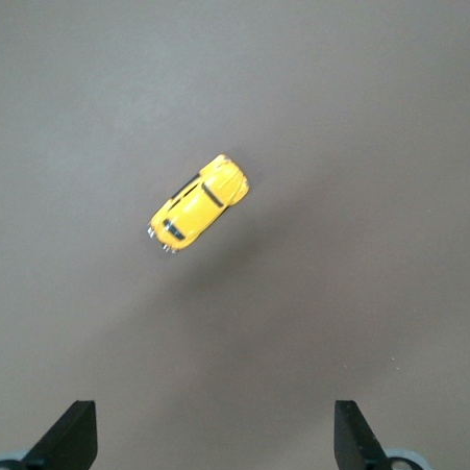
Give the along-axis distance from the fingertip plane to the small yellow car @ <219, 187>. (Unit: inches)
around 9.3 in
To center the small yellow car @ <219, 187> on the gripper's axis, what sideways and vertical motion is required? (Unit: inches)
left by 0.5 in, then up by 4.2 in
